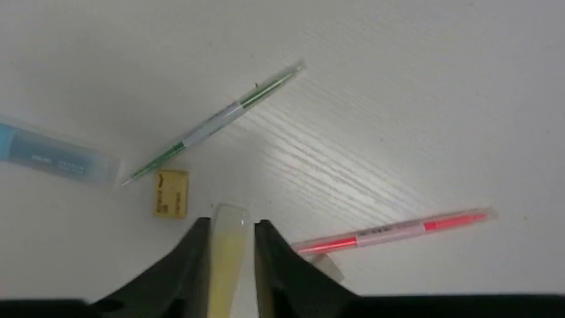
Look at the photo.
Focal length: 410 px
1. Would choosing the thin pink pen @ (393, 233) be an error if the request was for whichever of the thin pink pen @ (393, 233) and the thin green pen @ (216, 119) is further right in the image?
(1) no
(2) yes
(1) no
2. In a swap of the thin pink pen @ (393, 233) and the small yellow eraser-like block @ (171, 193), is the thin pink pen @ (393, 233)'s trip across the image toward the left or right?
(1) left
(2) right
(1) left
